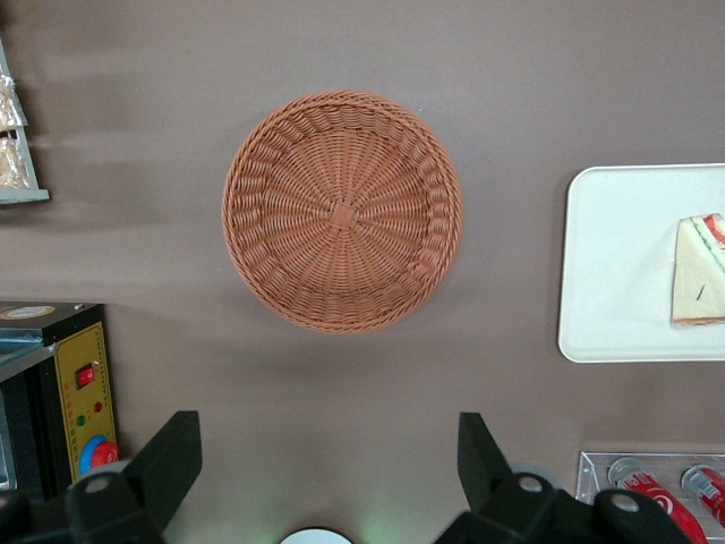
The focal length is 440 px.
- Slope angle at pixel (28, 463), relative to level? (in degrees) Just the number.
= 0
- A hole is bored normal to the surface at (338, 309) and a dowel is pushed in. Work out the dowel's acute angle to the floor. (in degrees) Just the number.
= 40
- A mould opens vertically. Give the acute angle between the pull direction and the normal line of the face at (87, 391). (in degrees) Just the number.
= 88
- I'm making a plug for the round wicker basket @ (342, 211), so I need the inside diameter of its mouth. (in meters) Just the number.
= 0.274
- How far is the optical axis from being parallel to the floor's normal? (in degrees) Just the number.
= 11
